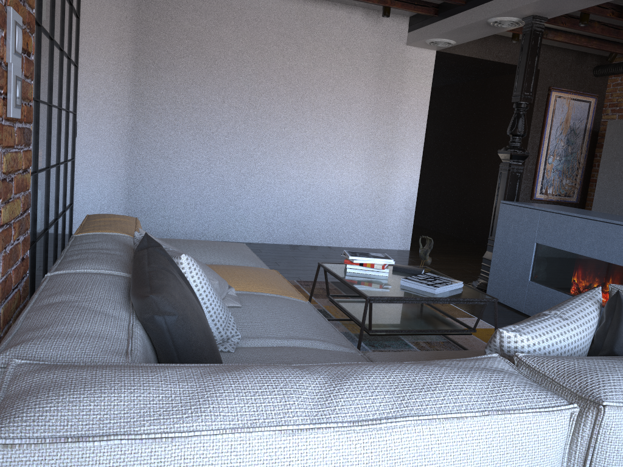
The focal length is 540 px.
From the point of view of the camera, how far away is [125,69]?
17.8 feet

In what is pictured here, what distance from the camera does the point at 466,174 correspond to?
8267mm

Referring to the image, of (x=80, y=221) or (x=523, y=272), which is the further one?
(x=80, y=221)

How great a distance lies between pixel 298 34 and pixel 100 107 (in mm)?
2226

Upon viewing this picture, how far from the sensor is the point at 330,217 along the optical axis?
6.36 m

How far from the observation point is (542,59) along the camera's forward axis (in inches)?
269

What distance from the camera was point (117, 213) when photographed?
5.64 meters

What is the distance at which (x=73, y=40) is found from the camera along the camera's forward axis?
4154 millimetres

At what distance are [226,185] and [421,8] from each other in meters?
2.76

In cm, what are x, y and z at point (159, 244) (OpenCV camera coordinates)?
(-46, 2, 165)

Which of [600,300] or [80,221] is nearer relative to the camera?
[600,300]

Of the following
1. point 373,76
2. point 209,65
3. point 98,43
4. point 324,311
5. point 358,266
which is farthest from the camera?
point 373,76

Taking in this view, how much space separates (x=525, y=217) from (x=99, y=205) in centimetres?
409

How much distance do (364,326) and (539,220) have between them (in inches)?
80.4

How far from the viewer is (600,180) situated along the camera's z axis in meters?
6.38

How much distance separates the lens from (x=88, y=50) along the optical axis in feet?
17.3

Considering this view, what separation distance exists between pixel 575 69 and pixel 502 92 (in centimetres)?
94

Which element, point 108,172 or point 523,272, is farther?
point 108,172

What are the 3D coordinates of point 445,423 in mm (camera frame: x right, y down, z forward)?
(235, 327, 944)

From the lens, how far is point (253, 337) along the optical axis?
1.89 meters

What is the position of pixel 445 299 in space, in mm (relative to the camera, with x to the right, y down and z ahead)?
(679, 318, 2743)

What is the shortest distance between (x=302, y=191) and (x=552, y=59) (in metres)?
3.69

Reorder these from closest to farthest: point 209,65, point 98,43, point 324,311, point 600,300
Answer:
point 600,300 < point 324,311 < point 98,43 < point 209,65
